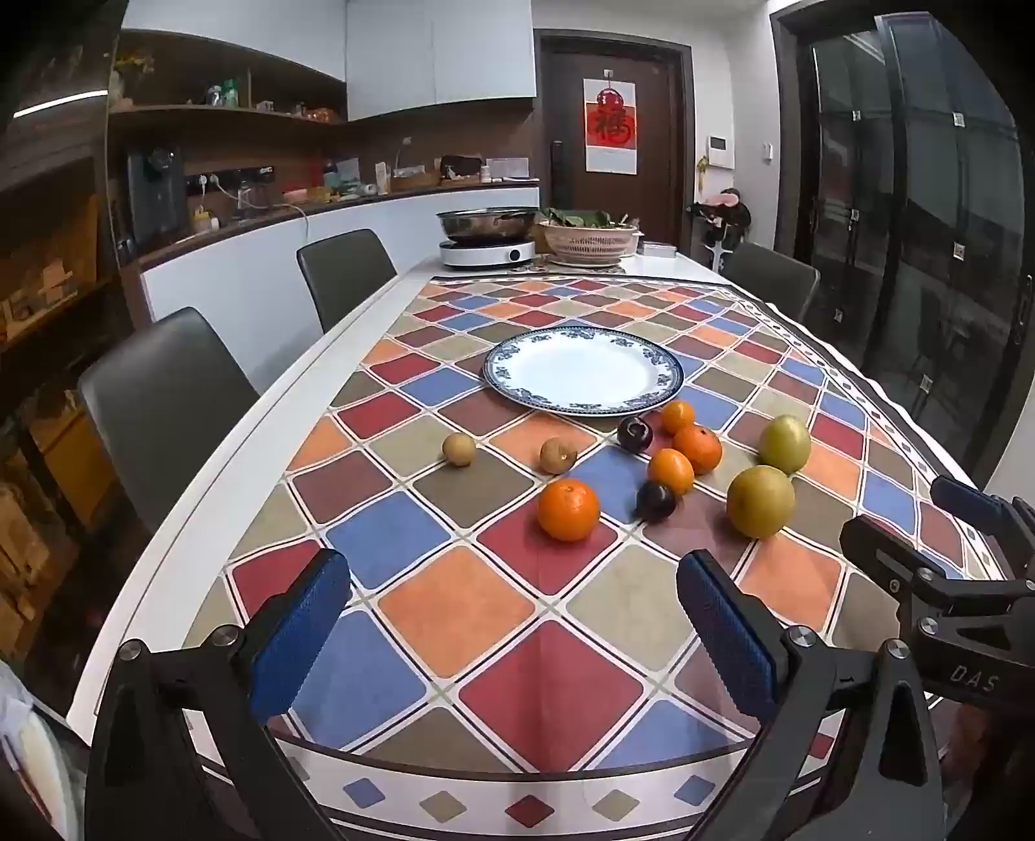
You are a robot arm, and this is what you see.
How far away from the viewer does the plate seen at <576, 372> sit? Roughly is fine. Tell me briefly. Seen from the camera, the plate seen at <576, 372> lies at a depth of 17 in.
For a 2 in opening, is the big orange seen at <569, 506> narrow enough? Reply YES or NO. YES
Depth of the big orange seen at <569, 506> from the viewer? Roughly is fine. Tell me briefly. In camera coordinates, the big orange seen at <569, 506> has a depth of 9 in.
